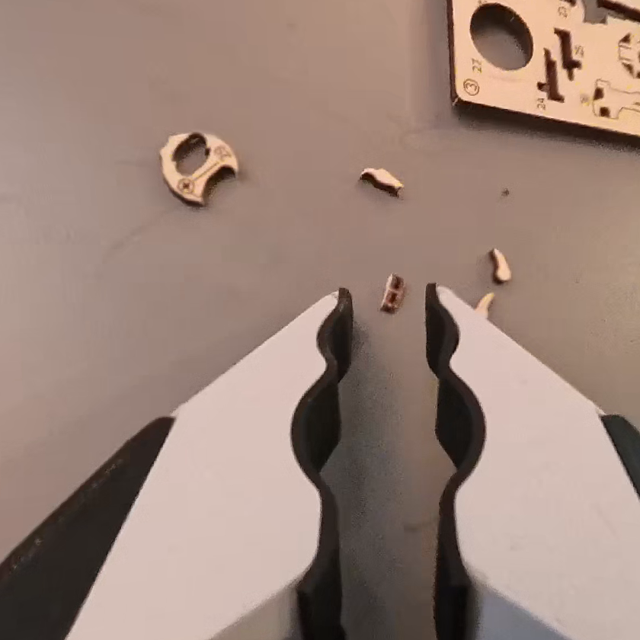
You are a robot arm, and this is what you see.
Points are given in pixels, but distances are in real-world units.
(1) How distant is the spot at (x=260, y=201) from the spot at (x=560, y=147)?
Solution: 9.6 cm.
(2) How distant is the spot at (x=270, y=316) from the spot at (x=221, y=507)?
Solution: 8.0 cm.
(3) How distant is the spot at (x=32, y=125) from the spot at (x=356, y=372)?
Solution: 9.5 cm.
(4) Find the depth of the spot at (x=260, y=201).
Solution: 16.2 cm.
